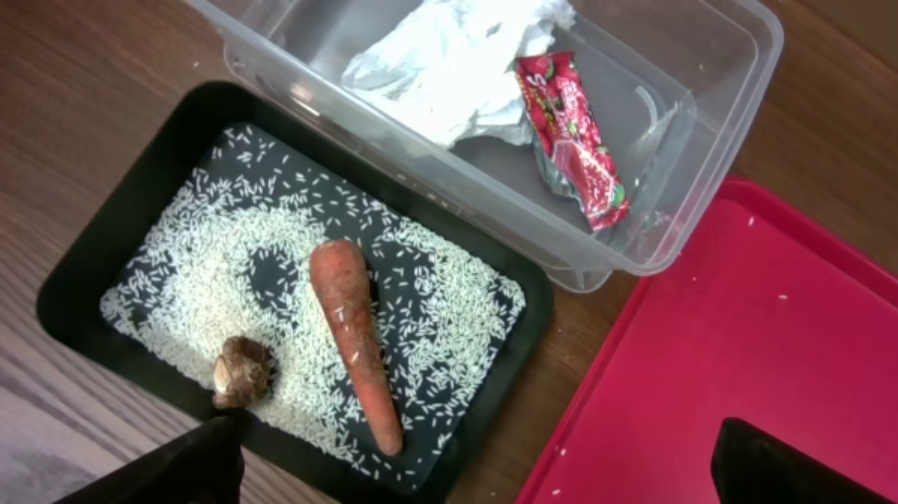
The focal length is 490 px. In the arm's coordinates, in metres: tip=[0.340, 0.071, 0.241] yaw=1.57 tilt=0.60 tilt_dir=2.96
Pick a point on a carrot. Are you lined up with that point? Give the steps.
Carrot: at (338, 270)
Spot straight below the gripper: (435, 367)
Offset right in the picture ≈ -0.063 m
Offset up in the picture ≈ 0.062 m
Picture right, in the arm's axes = (cos(yaw), sin(yaw)) = (cos(1.57), sin(1.57)) = (0.001, 1.000)
Picture up, in the arm's axes = (-sin(yaw), cos(yaw)) = (-1.000, 0.001)
Move = offset right · picture right + offset up · picture up = -0.063 · (0.001, 1.000) + 0.062 · (-1.000, 0.001) = (-0.062, -0.063) m
Goal = tip + move = (0.340, 0.071) + (-0.062, -0.063) = (0.278, 0.008) m
Length of the move = √((-0.062)² + (-0.063)²) = 0.088 m
Lined up (within 0.02 m)? 0.088 ≥ 0.02, so no
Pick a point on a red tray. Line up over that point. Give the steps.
Red tray: at (775, 335)
Spot straight below the gripper: (435, 367)
Offset right in the picture ≈ 0.261 m
Offset up in the picture ≈ 0.023 m
Picture right, in the arm's axes = (cos(yaw), sin(yaw)) = (cos(1.57), sin(1.57)) = (0.001, 1.000)
Picture up, in the arm's axes = (-sin(yaw), cos(yaw)) = (-1.000, 0.001)
Move = offset right · picture right + offset up · picture up = 0.261 · (0.001, 1.000) + 0.023 · (-1.000, 0.001) = (-0.023, 0.261) m
Goal = tip + move = (0.340, 0.071) + (-0.023, 0.261) = (0.317, 0.332) m
Length of the move = √((-0.023)² + 0.261²) = 0.262 m
Lined up before moving (within 0.02 m)? 0.262 ≥ 0.02, so no
